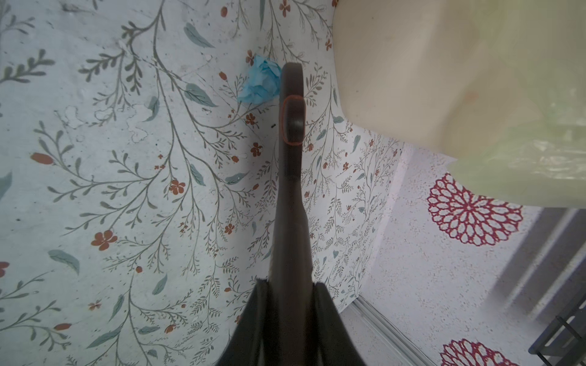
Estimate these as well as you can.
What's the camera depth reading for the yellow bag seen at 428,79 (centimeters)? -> 19.4 cm.
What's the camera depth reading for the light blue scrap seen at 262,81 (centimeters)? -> 22.6 cm.
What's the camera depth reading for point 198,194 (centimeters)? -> 23.0 cm.
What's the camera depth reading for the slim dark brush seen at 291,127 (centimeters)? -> 13.6 cm.
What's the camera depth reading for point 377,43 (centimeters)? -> 21.9 cm.
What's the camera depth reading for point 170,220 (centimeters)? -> 22.0 cm.
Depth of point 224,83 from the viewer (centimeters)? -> 20.7 cm.
